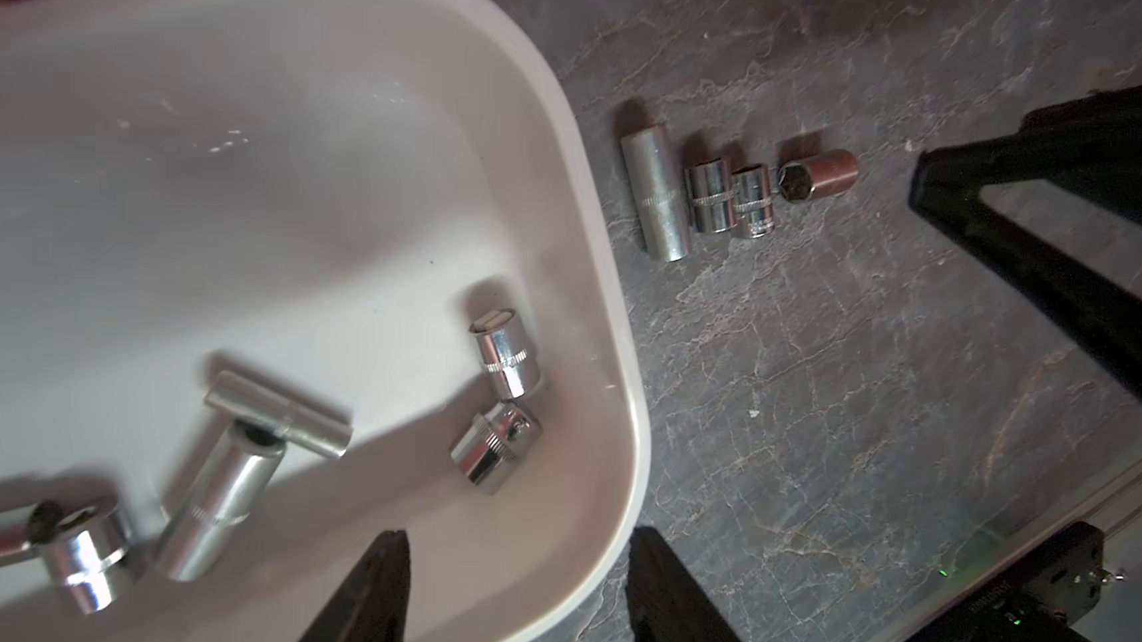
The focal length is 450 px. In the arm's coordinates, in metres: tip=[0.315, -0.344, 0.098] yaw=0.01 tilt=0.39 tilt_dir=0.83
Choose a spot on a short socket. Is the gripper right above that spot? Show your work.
Short socket: at (506, 348)
Going straight down, the gripper lands at: (460, 397)
Offset right in the picture ≈ 0.017 m
Offset up in the picture ≈ 0.018 m
Picture right, in the arm's axes = (cos(yaw), sin(yaw)) = (cos(0.01), sin(0.01)) = (1.000, 0.010)
Picture up, in the arm's axes = (-sin(yaw), cos(yaw)) = (-0.010, 1.000)
Move = offset right · picture right + offset up · picture up = 0.017 · (1.000, 0.010) + 0.018 · (-0.010, 1.000) = (0.017, 0.018) m
Goal = tip + move = (0.315, -0.344) + (0.017, 0.018) = (0.332, -0.326) m
Distance to move = √(0.017² + 0.018²) = 0.025 m
Lined up (within 0.02 m)? 0.025 ≥ 0.02, so no
